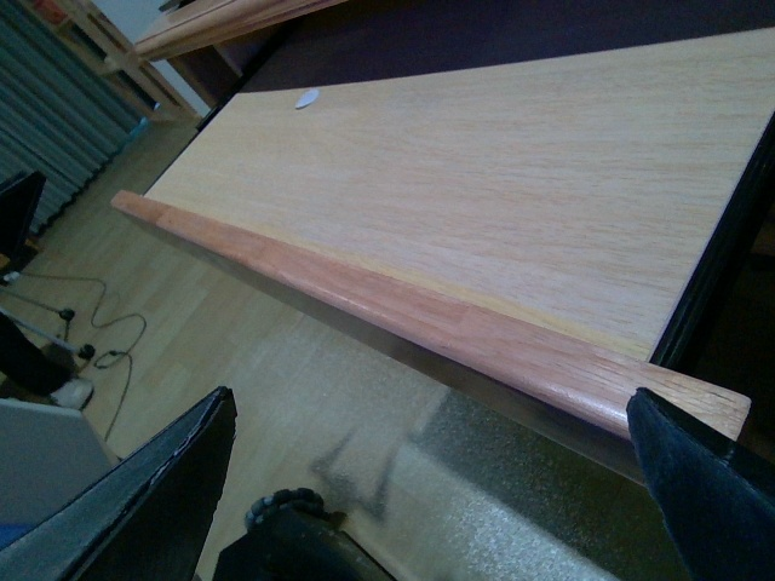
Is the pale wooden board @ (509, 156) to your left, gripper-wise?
nope
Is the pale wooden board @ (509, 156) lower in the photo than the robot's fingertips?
nope
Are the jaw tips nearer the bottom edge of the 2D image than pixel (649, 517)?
nope
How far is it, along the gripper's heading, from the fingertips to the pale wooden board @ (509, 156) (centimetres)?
around 15.8 cm
